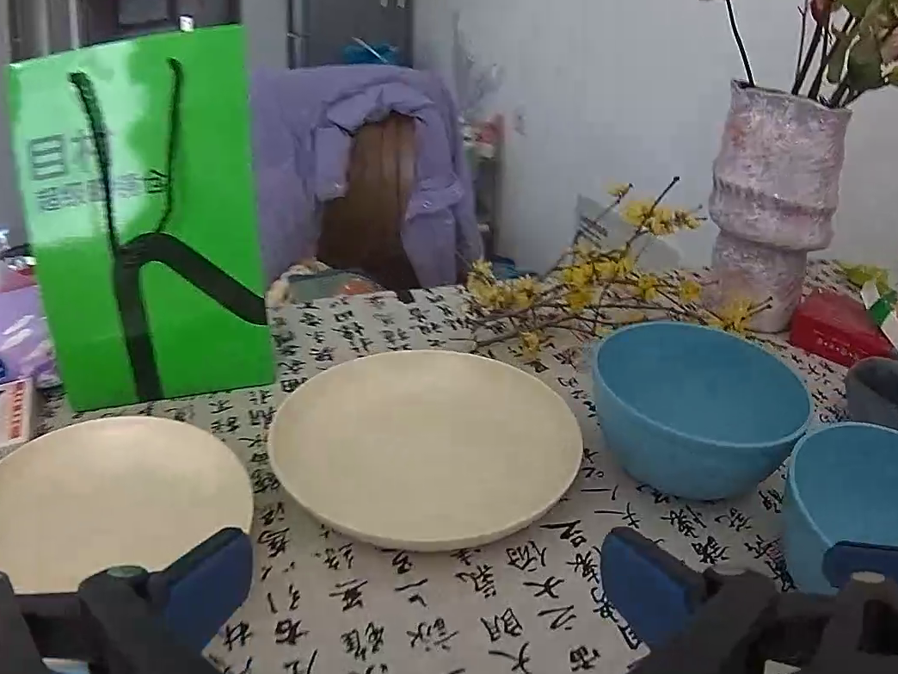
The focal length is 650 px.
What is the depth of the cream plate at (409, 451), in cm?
39.2
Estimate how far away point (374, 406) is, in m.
0.455
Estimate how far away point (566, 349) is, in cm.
53.7
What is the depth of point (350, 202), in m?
1.071
